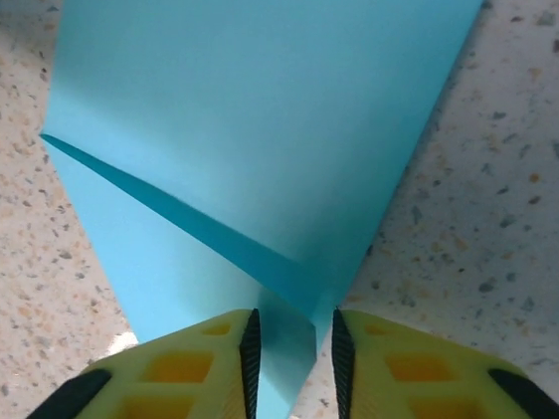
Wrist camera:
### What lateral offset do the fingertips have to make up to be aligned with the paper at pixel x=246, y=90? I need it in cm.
left by 1.3 cm

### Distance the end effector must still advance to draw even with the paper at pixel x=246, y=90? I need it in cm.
about 2.8 cm

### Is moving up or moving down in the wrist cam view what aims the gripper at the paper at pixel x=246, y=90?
up

